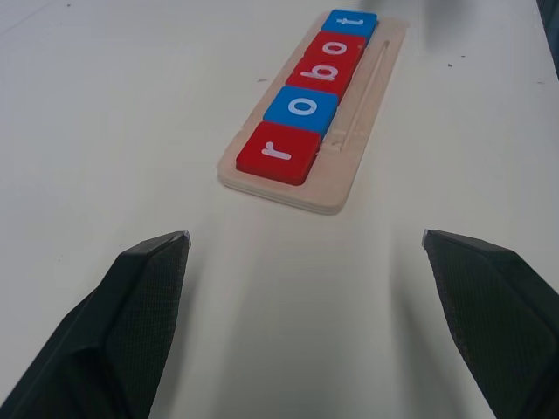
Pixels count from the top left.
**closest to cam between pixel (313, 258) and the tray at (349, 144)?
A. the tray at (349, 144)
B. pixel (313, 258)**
B

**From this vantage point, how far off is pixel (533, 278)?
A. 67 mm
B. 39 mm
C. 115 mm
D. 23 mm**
A

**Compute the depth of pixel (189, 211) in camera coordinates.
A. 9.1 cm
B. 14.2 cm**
B

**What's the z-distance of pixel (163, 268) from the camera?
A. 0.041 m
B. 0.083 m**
B

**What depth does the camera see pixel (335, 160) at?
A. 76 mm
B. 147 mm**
B

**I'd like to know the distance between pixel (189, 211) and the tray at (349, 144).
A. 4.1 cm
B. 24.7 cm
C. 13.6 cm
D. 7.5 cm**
D

